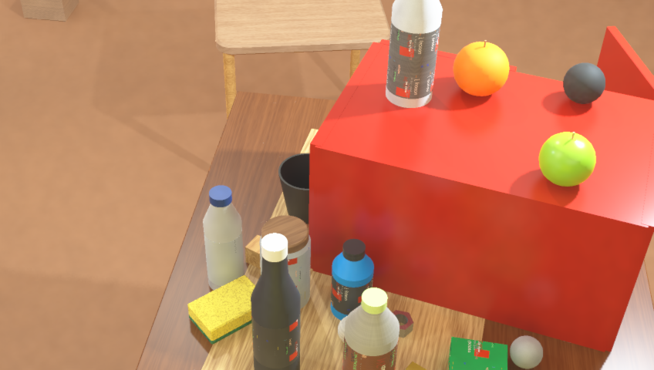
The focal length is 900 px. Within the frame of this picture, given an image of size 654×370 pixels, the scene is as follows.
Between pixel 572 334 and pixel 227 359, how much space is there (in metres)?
0.465

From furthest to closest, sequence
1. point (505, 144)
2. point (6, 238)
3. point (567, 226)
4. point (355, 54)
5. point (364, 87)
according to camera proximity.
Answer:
point (355, 54)
point (6, 238)
point (364, 87)
point (505, 144)
point (567, 226)

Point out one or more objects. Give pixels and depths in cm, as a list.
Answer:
- ball (584, 83): 121.4 cm
- bottle (275, 310): 106.0 cm
- sponge (223, 310): 121.4 cm

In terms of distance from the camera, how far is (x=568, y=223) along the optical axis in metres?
1.098

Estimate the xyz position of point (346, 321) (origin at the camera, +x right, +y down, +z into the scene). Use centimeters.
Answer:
(2.4, 16.5, 108.5)

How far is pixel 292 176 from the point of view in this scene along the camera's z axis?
1404mm

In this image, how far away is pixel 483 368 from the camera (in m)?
1.150

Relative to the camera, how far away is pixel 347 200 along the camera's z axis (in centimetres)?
120.3

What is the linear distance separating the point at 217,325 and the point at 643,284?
62.0 cm

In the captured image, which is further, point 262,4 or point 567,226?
point 262,4

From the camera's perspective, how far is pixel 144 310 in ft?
7.021

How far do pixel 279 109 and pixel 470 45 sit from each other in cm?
48.2

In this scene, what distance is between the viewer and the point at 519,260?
116.2 centimetres

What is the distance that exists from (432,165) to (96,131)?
174.0cm

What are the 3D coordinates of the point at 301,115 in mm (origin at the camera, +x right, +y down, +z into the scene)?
(-45, -125, 1610)

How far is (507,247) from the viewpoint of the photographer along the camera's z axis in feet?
3.790

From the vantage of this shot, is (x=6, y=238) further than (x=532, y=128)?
Yes

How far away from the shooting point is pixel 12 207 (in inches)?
94.70
